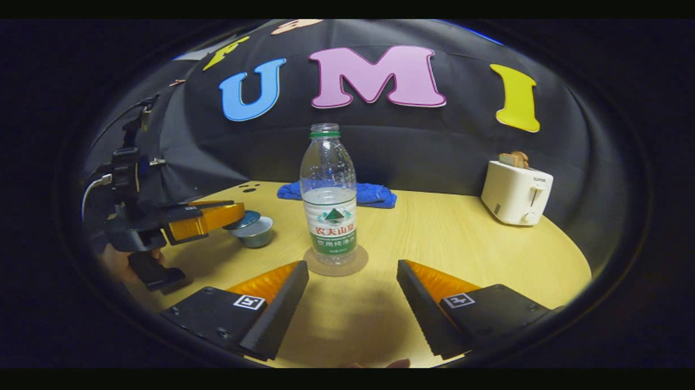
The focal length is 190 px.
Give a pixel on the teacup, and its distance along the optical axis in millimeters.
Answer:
[257, 233], 261 millimeters

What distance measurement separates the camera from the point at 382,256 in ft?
0.864

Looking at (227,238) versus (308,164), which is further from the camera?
(227,238)

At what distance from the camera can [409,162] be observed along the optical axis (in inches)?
19.64

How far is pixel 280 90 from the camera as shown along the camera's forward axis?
47.2 cm

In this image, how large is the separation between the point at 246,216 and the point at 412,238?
29.4 centimetres

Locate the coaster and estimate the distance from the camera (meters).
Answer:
(337, 271), 0.229 meters

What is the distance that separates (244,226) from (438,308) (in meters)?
0.284

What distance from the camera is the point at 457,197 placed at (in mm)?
485

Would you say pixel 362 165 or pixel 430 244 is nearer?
pixel 430 244

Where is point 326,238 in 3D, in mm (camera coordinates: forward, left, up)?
(210, 25, -58)

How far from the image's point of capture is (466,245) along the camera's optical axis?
262 millimetres

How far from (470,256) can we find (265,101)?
0.727 metres

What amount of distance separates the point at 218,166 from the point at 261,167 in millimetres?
204

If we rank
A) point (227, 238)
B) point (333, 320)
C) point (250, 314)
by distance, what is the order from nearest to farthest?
point (250, 314) → point (333, 320) → point (227, 238)

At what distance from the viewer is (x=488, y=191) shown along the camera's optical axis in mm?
394

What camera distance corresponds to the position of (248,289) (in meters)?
0.092

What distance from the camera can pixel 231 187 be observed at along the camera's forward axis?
2.162 ft

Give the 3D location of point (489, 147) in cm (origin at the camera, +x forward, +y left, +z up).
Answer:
(39.6, -41.6, 16.0)
